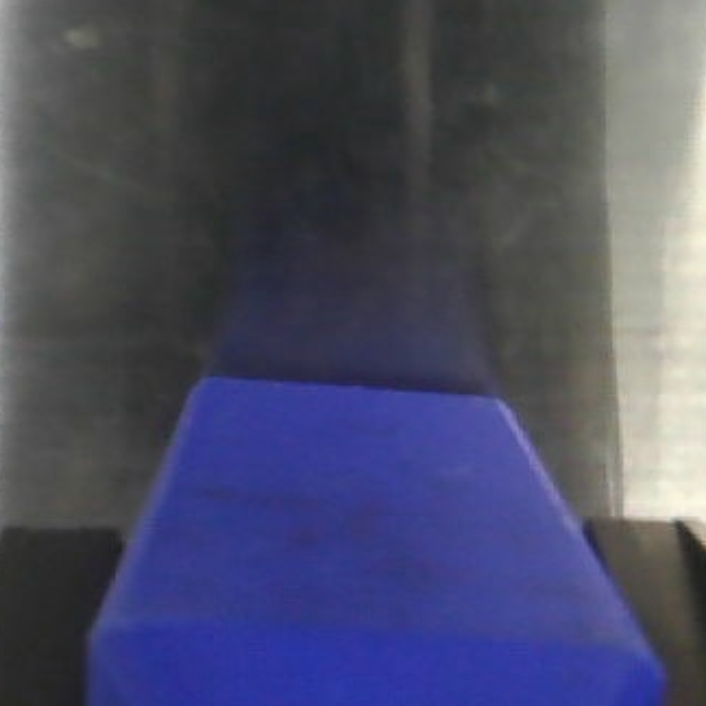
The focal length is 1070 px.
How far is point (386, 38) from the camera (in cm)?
14.8
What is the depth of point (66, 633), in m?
0.084
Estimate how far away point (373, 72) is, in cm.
14.9
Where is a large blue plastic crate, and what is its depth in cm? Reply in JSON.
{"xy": [369, 652], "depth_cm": 7.1}
